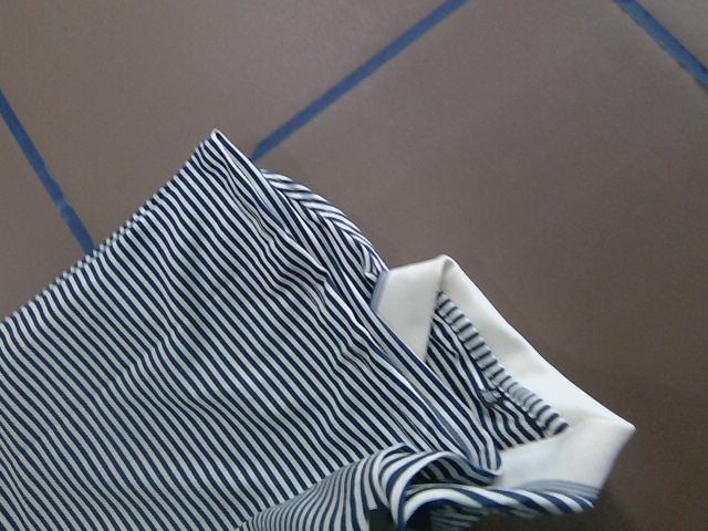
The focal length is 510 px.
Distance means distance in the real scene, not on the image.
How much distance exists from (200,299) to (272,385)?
72mm

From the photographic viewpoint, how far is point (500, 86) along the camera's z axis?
33.6cm

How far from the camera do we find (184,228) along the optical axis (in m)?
0.332

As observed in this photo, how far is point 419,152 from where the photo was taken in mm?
336

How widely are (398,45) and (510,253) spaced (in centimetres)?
16.3

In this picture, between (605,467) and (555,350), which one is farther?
(555,350)

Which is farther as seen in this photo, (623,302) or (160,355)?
(160,355)

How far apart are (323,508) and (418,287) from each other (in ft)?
0.421

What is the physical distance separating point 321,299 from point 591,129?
199 millimetres

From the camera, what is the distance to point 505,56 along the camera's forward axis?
0.339 metres

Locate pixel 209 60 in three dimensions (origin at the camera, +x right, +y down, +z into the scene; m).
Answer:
(-0.107, -0.149, 0.375)

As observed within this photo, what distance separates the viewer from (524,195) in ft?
1.048

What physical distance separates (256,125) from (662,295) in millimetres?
280

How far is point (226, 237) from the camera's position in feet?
1.065

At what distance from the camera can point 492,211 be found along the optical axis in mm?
320

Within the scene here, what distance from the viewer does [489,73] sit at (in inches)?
13.34

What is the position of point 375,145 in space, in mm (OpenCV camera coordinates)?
(13, -79, 341)

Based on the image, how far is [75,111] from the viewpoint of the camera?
385 millimetres

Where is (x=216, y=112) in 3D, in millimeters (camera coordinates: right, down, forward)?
(-99, -108, 365)

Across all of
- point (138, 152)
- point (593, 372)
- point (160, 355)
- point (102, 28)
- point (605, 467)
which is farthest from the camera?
point (102, 28)

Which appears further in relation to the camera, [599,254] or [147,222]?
[147,222]

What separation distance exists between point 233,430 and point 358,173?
181 mm

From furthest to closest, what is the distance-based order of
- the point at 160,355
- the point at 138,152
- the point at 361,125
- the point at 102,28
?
the point at 102,28
the point at 138,152
the point at 361,125
the point at 160,355
